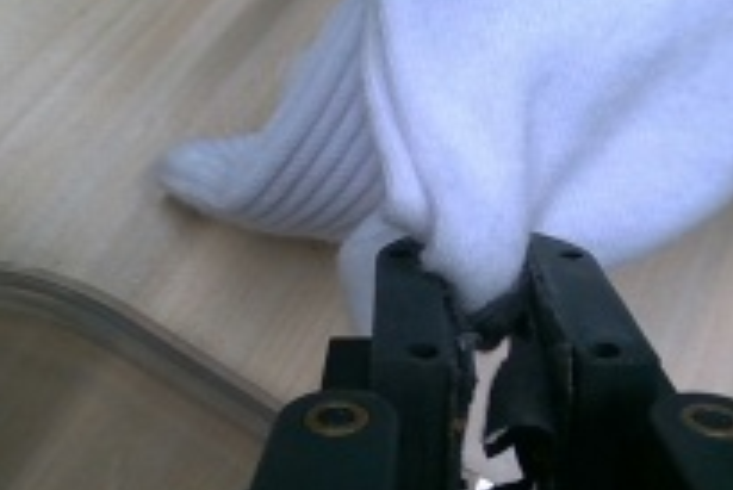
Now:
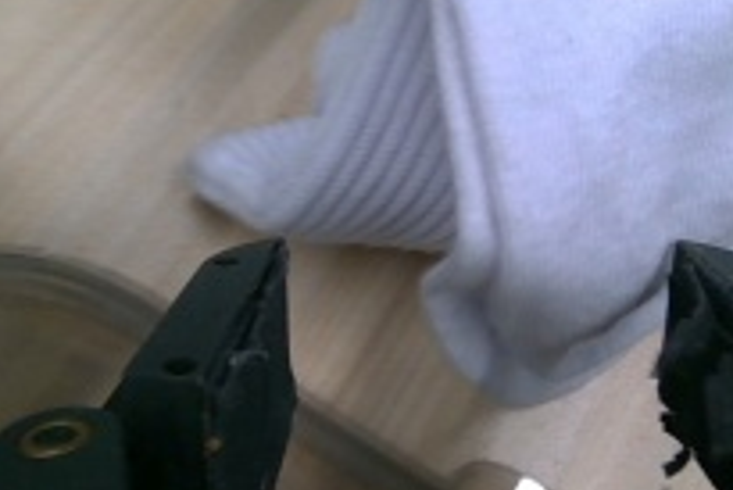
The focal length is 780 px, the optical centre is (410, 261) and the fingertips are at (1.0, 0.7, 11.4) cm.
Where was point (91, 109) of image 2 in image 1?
[65, 126]
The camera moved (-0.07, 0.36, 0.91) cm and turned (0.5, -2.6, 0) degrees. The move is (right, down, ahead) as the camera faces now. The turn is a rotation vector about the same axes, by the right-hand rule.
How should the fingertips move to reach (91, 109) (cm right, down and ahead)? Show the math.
Match in image 1: (65, 126)
Lens distortion: small
Corrected for the turn = (65, 126) rotated by (-0.5, 2.6, 0) degrees = (107, 135)
Shift in y = 135 − 109 = 26 px
Pixels from centre = 135 − 261 = -126 px
Depth = (focal length × move down − pixels from centre × move ahead) / shift = (780 × 0.36 − (-126) × 0.91) / 26 = (280.8 − (-114.66)) / 26 = 395.46 / 26 = 15.2 cm
Right of the camera = (x − centre x) × depth / focal length = (91 − 410) × 15.2 / 780 = -6.2 cm
Down from the camera = (y − centre y) × depth / focal length = (109 − 261) × 15.2 / 780 = -3.0 cm
Offset = (right, down, depth) − fingertips = (-6.2, -3.0, 15.2) − (1.0, 0.7, 11.4) = (-7.2, -3.7, 3.8) cm
Would the fingertips close on that exact spot? no
